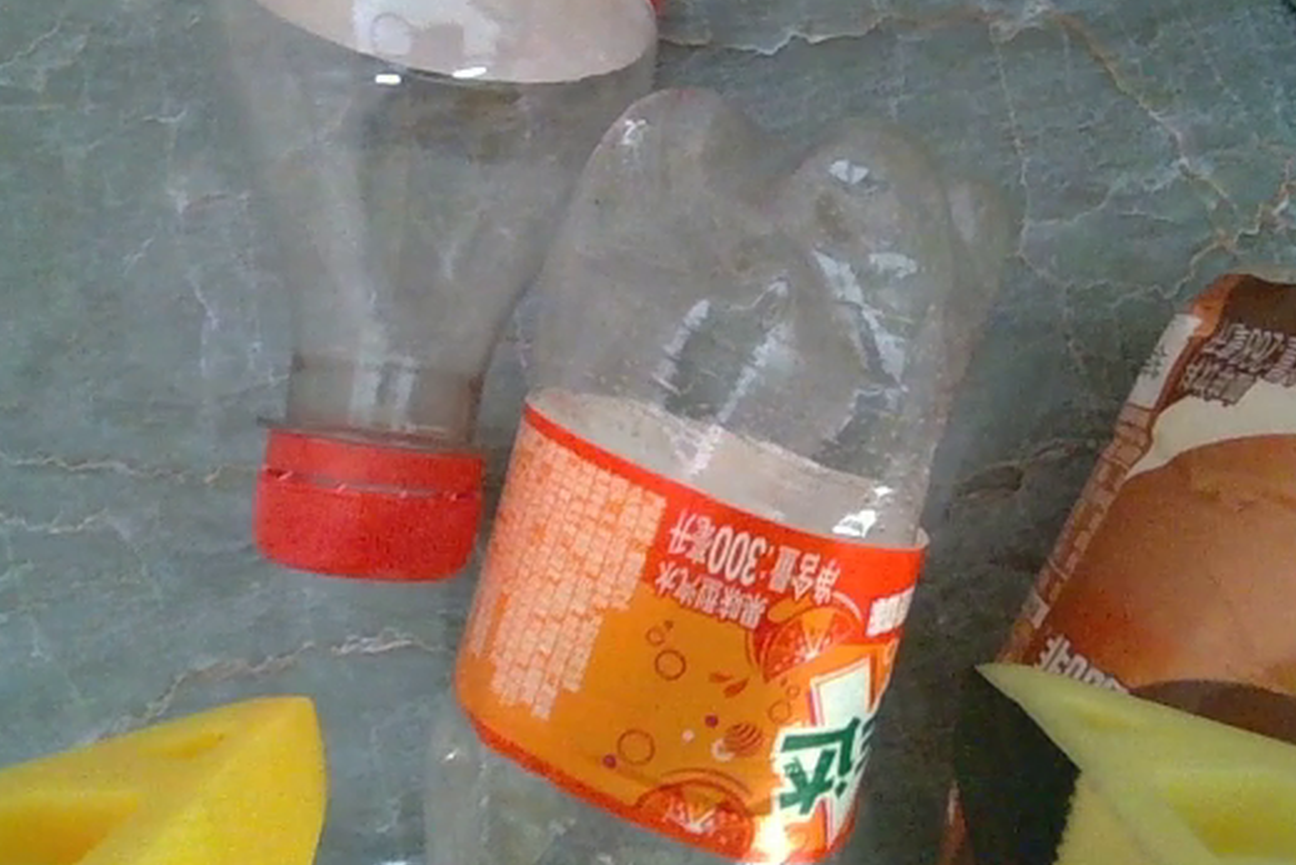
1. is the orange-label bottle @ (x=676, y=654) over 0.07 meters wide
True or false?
false
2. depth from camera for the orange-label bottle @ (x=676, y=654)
0.108 meters
